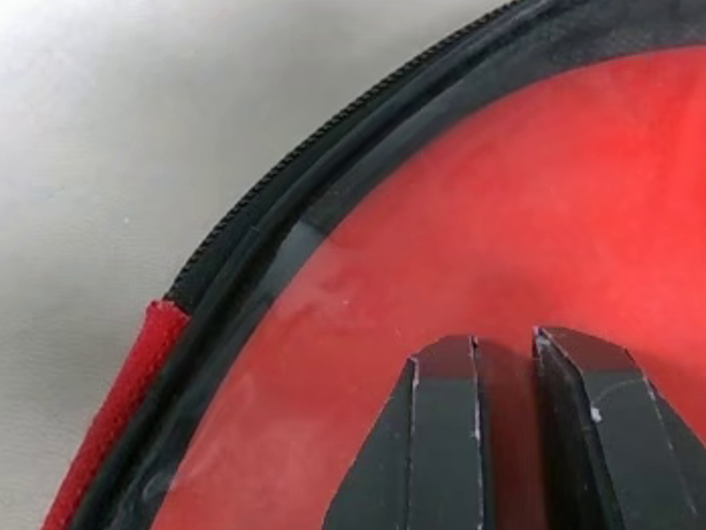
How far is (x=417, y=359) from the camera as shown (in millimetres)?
90

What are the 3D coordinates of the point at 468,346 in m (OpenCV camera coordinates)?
(0.014, 0.010, 0.094)

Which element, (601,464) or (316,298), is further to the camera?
(316,298)

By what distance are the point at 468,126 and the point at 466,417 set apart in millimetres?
56

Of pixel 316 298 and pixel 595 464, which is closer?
pixel 595 464

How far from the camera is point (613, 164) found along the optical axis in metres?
0.115

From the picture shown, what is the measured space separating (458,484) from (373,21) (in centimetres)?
11.1

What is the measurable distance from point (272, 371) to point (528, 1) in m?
0.070

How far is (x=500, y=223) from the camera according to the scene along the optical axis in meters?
0.111

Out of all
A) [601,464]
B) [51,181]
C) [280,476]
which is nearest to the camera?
[601,464]

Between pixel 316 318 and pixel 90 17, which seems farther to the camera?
pixel 90 17

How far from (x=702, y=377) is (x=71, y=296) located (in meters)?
0.095

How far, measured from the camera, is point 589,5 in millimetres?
125

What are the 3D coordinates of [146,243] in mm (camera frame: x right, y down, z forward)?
(-34, -3, 134)

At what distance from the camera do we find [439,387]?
8.1 cm

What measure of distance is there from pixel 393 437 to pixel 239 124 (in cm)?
8.6

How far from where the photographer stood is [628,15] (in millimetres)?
126

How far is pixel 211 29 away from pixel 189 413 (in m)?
0.087

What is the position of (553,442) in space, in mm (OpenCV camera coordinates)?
(22, 20, 88)

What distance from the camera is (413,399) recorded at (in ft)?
0.260

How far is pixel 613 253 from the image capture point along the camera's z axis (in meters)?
0.110

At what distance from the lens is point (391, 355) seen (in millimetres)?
104

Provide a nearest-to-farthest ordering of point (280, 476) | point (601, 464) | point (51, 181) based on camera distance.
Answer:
point (601, 464) → point (280, 476) → point (51, 181)
